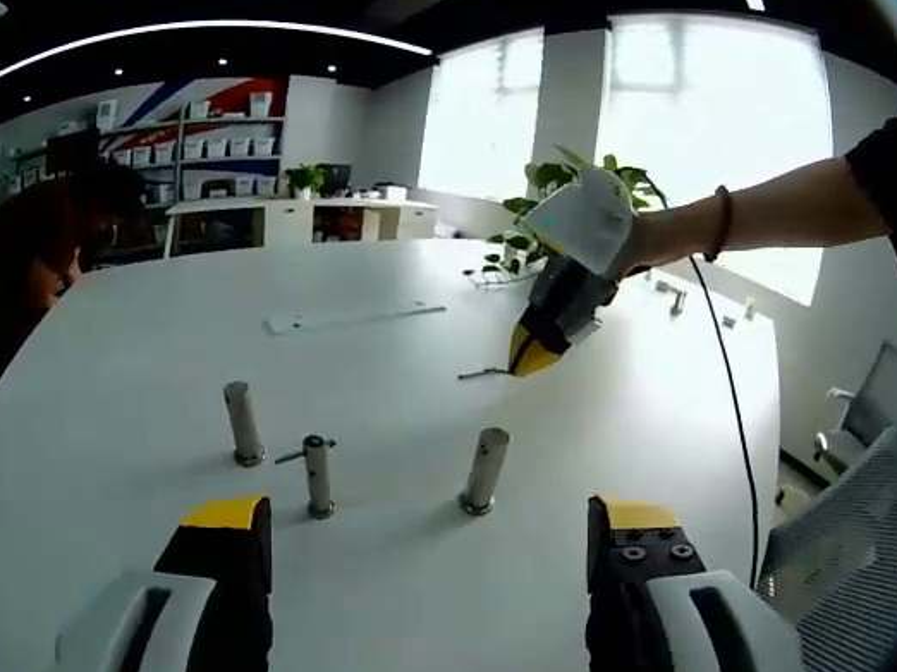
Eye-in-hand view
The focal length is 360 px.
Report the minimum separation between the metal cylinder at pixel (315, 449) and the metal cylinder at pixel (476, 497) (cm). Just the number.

9

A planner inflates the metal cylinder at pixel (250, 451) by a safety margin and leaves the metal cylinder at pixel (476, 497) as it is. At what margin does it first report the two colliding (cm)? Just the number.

15

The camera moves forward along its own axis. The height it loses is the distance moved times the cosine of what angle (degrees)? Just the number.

67

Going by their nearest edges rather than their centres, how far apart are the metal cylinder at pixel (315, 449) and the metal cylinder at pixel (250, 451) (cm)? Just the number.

6

